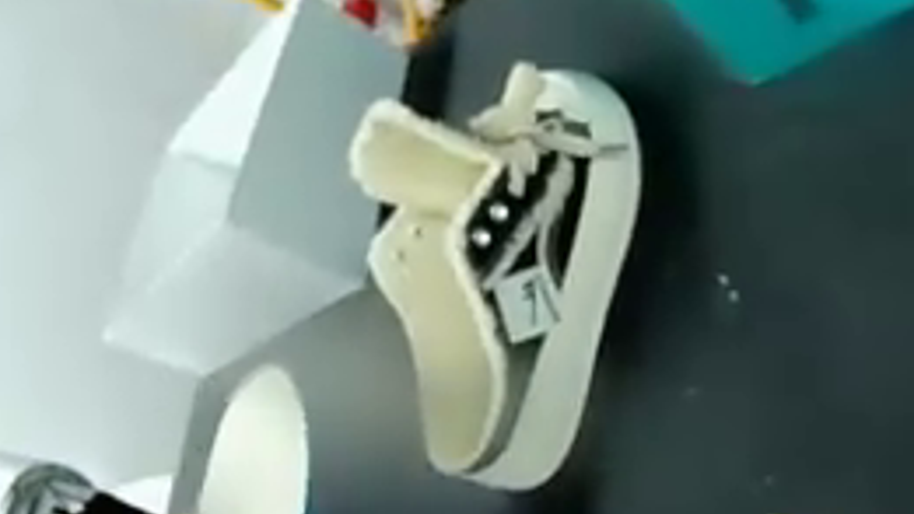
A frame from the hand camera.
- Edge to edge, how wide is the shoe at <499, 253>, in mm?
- My estimate is 137 mm.
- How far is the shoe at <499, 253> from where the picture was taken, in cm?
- It's about 37.8 cm away.
